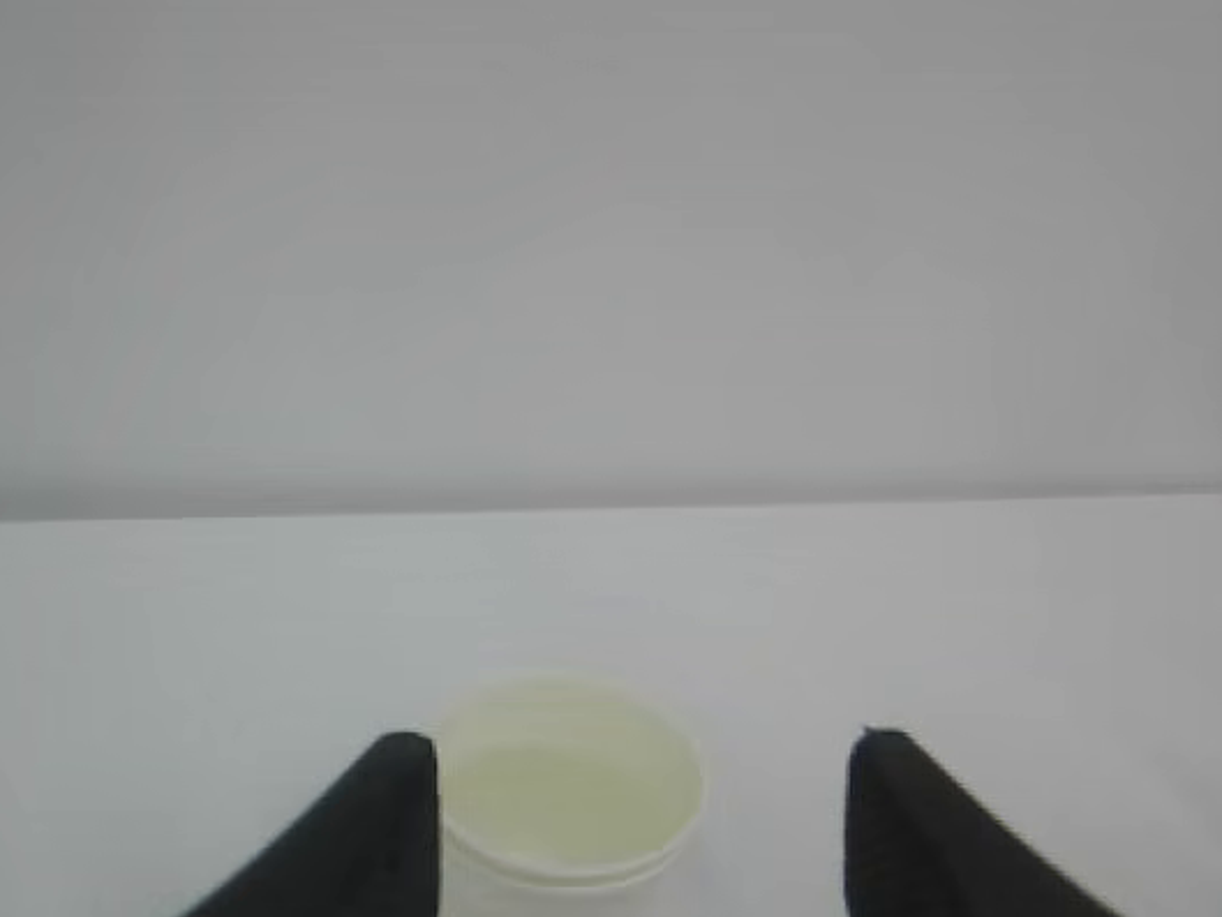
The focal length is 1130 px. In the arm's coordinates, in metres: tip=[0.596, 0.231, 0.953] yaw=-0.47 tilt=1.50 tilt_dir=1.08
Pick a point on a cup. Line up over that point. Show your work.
Cup: pixel (571, 791)
Where the gripper would land: below the picture
Gap right in the picture ≈ 0.018 m
Gap up in the picture ≈ 0.154 m
Picture right, in the arm's axes = (cos(yaw), sin(yaw)) = (cos(-0.47), sin(-0.47)) = (0.892, -0.453)
Picture up, in the arm's axes = (-sin(yaw), cos(yaw)) = (0.453, 0.892)
Move = gap right · picture right + gap up · picture up = 0.018 · (0.892, -0.453) + 0.154 · (0.453, 0.892) = (0.086, 0.129) m
Goal = tip + move = (0.596, 0.231) + (0.086, 0.129) = (0.682, 0.360) m
Distance to move = √(0.086² + 0.129²) = 0.155 m
Lined up before moving (within 0.02 m)? 0.155 ≥ 0.02, so no
